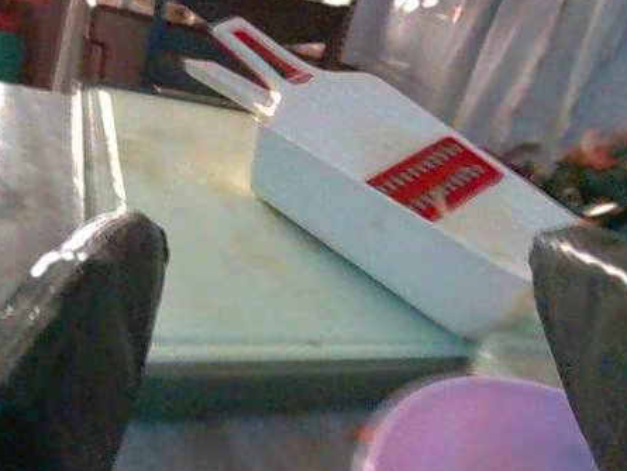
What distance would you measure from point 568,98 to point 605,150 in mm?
269

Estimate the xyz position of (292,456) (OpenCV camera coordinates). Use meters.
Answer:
(-0.008, 0.086, 0.227)

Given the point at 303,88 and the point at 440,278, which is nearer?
the point at 440,278

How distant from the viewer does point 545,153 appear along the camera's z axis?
826 millimetres

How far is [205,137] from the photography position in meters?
0.470

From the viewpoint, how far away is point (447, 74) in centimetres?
96.6

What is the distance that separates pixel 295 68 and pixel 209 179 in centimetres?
11.1

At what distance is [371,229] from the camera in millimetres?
312

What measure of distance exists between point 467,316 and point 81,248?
9.46 inches

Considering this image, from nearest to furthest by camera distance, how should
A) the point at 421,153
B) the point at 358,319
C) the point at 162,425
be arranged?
the point at 162,425 < the point at 358,319 < the point at 421,153

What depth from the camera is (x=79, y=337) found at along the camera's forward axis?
6.7cm

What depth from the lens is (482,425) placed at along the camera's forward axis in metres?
0.185

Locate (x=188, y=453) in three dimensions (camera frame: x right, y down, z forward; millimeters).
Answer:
(-47, 81, 214)

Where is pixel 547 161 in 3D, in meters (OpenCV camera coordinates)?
(0.336, -0.107, 0.827)

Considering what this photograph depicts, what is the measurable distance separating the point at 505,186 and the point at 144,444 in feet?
0.795

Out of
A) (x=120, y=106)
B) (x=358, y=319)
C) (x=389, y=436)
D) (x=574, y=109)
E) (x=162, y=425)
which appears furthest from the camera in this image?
(x=574, y=109)

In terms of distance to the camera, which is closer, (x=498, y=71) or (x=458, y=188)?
(x=458, y=188)

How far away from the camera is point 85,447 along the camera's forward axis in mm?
69

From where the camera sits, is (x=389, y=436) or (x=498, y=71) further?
(x=498, y=71)

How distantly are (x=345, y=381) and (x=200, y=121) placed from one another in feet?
1.058

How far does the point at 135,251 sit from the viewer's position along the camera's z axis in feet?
0.283

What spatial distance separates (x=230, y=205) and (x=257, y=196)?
0.089 feet

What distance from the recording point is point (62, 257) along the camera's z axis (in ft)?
0.246
